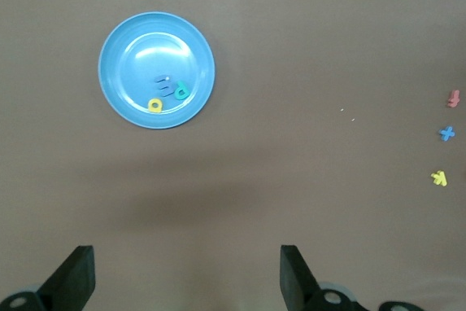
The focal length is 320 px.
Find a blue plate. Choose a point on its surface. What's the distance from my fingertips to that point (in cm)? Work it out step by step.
Where the fingertips would meet: at (188, 252), depth ≈ 16.4 cm
Blue plate: at (155, 59), depth ≈ 55.8 cm
Ahead = object depth - fingertip depth = 55.8 - 16.4 = 39.4 cm
Right of the fingertips ≈ -8.3 cm
Down from the fingertips ≈ -19.2 cm
Distance = √(ahead² + right² + down²) = √(39.4² + (-8.3)² + (-19.2)²) = 44.6 cm
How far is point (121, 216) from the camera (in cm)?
60.4
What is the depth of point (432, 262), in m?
0.680
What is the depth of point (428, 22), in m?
0.590
